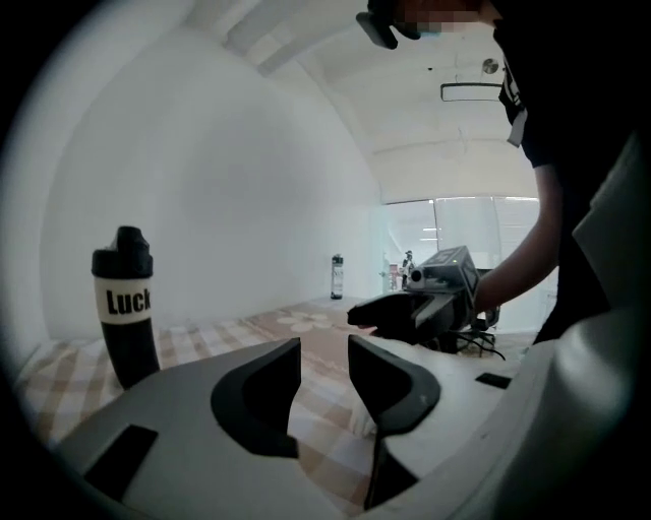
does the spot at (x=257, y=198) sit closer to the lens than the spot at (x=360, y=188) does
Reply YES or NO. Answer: YES
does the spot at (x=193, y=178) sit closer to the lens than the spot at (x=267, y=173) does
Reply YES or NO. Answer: YES
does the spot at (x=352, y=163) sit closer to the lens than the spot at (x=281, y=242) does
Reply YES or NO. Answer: NO
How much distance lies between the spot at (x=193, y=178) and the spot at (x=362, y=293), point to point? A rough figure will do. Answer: About 158 centimeters apart.
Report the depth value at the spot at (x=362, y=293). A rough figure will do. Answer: 157 centimeters or so.
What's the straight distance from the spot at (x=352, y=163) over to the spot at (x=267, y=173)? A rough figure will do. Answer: approx 123 centimeters
